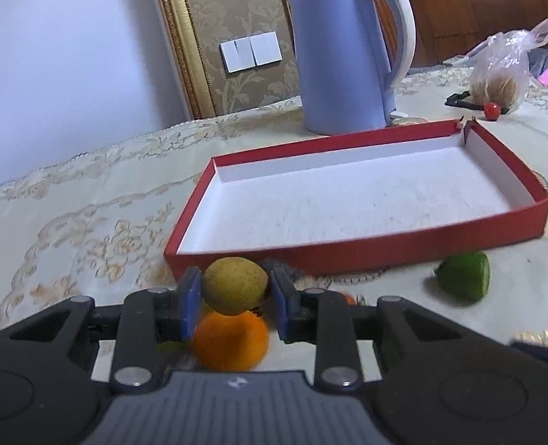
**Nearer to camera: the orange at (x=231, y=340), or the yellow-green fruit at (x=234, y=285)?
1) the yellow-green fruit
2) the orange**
1

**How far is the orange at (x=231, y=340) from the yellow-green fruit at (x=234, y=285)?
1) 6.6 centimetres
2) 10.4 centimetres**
1

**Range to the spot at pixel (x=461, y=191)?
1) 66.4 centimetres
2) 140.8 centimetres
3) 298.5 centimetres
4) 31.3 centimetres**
4

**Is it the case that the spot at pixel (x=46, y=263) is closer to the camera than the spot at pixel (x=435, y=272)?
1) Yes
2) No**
2

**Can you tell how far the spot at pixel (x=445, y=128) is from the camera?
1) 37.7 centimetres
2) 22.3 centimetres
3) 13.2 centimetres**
1

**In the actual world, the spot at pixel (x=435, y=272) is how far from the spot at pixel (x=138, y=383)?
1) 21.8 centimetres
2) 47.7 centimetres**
1

